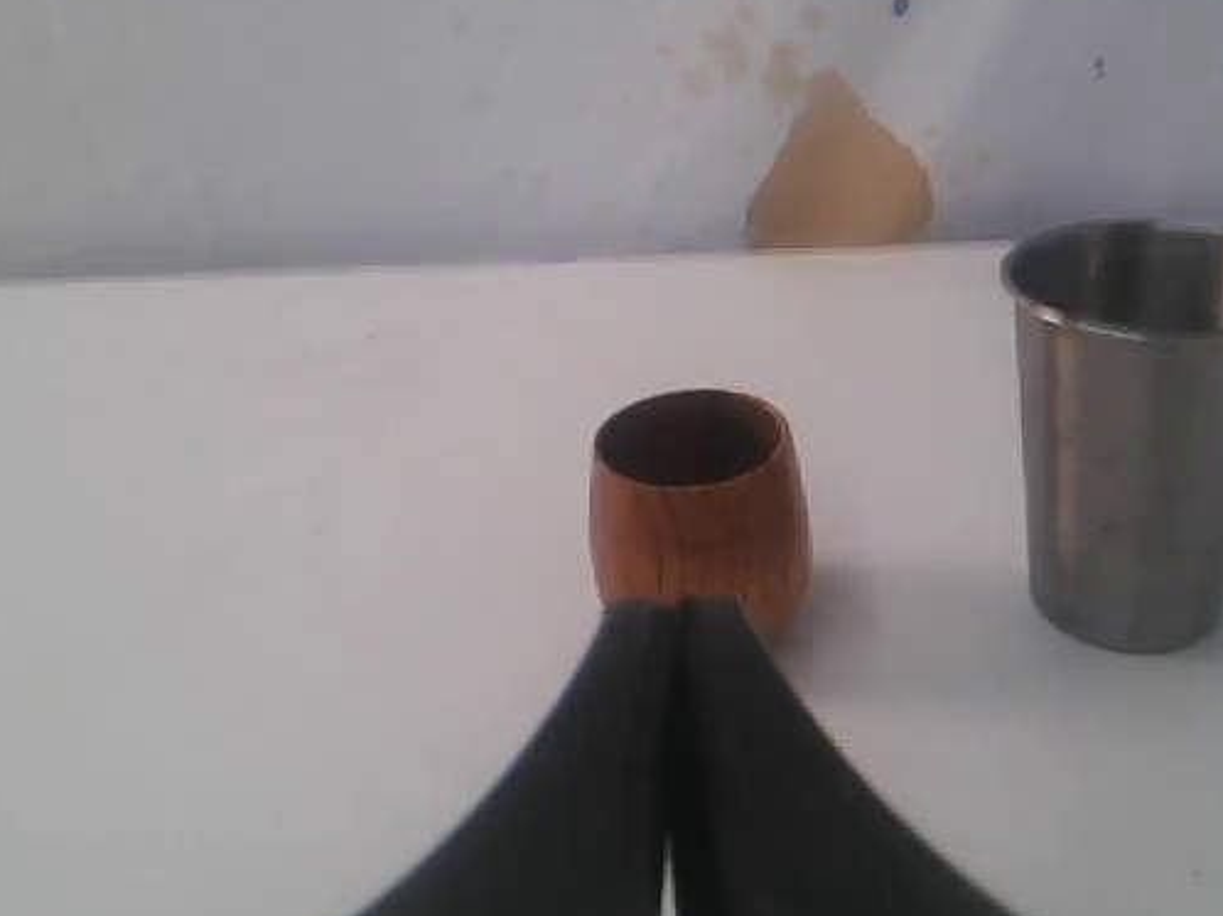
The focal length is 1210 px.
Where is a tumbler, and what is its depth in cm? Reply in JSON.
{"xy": [1145, 435], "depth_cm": 35.2}
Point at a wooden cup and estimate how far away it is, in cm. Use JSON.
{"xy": [703, 504], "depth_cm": 38.2}
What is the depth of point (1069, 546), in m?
0.390
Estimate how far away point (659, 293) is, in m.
0.728
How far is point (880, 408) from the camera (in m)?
0.567
